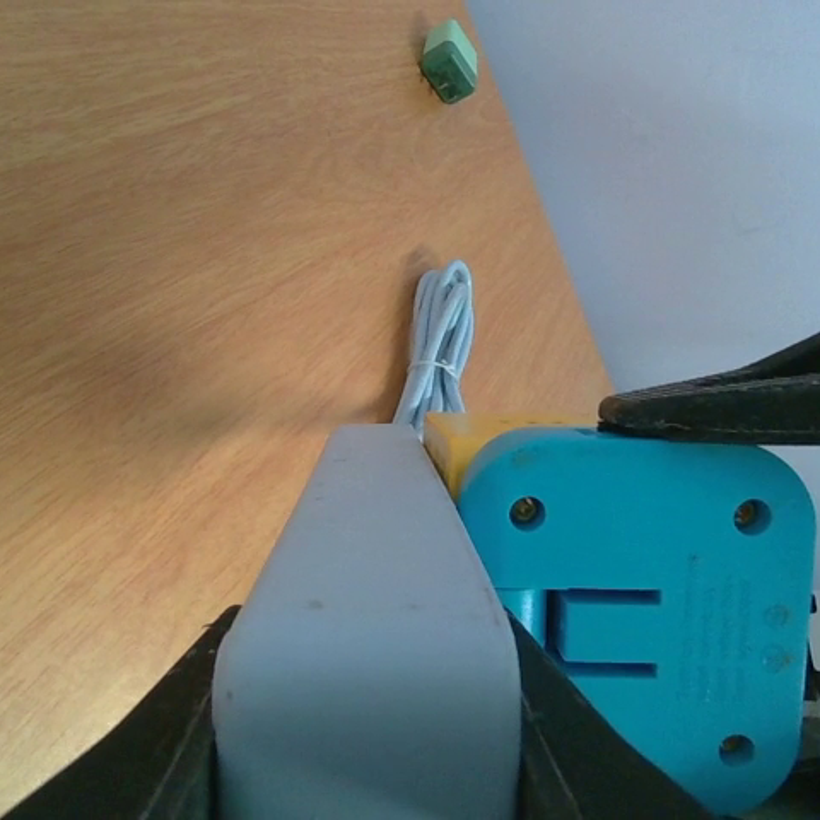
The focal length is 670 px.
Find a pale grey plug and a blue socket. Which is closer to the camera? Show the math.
Pale grey plug: at (451, 64), depth: about 48.2 cm
Blue socket: at (638, 607), depth: about 10.9 cm
Comparison: 10.9 < 48.2
Closer: blue socket
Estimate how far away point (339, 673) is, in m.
0.062
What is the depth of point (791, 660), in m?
0.108
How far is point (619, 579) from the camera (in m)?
0.109
